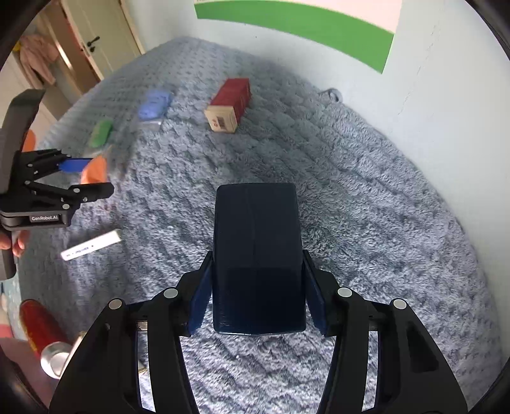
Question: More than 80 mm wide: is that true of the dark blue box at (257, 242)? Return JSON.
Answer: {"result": false}

